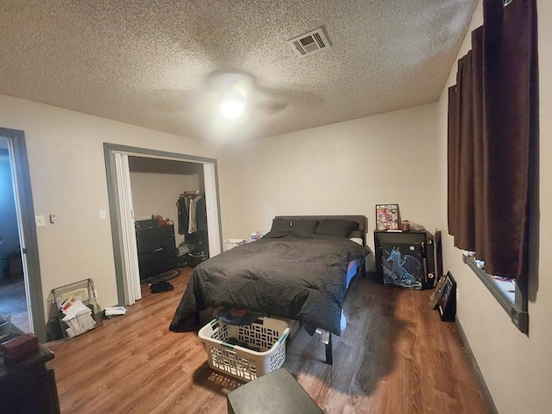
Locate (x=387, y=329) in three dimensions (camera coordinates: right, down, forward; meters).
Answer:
(1.04, 1.14, 2.18)

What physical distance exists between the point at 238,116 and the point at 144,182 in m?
2.78

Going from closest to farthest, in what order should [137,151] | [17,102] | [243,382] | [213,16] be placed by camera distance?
1. [213,16]
2. [243,382]
3. [17,102]
4. [137,151]

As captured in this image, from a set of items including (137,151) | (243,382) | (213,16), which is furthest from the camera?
(137,151)

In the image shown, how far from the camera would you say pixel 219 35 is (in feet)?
5.08

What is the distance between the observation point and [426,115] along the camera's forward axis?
3.10 metres

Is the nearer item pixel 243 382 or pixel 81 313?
pixel 243 382

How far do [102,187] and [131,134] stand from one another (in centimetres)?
82

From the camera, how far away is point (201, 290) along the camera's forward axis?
2165 mm

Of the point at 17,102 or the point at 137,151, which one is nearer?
the point at 17,102

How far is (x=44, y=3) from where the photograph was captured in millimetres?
1228

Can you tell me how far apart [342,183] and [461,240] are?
7.65ft

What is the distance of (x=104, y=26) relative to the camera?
1415 mm

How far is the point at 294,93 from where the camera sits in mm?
2502

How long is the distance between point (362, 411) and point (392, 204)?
104 inches

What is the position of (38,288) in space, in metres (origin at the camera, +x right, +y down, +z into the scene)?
(-2.30, 0.79, 2.28)

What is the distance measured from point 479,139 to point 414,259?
2.29 metres

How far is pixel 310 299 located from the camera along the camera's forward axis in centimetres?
173

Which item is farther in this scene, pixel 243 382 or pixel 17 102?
pixel 17 102

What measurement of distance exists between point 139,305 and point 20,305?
1783 millimetres

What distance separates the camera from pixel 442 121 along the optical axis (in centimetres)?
266

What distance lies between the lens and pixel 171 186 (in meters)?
5.20

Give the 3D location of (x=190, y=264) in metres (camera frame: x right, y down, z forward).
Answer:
(-1.71, 1.16, 4.69)
